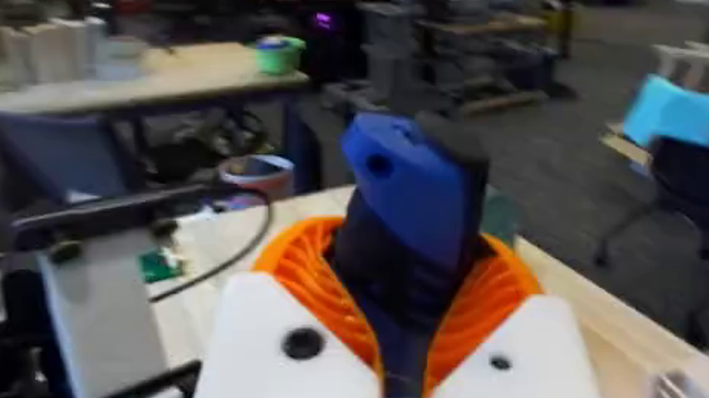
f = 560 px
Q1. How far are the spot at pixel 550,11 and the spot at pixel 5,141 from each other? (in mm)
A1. ~5406 millimeters

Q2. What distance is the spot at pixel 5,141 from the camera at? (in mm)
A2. ~1503 millimeters

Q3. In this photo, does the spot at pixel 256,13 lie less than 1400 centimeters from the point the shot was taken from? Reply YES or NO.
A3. YES

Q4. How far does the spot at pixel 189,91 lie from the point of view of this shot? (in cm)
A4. ~229.1 centimeters

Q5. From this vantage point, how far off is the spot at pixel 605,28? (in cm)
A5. ~669.0 centimeters

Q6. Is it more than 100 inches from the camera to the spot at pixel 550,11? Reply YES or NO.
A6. YES

